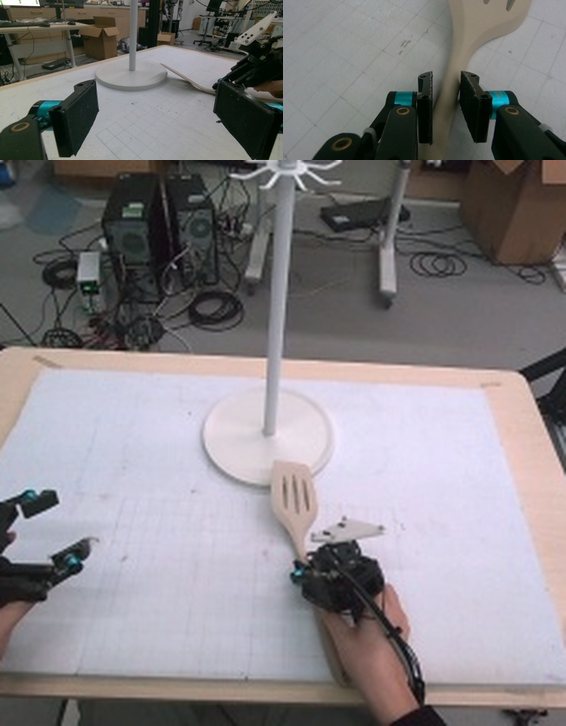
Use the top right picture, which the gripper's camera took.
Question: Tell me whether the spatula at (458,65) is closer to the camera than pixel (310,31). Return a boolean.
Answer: True

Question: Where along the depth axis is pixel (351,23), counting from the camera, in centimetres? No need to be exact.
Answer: Pixel (351,23) sits about 15 cm away.

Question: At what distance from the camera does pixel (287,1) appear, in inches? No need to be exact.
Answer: Pixel (287,1) sits about 7 in away.

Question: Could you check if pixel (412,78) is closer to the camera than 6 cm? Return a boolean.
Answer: False

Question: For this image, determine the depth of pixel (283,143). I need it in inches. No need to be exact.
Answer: Roughly 4 in from the viewpoint.

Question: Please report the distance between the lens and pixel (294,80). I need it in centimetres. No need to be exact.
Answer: Around 13 cm.

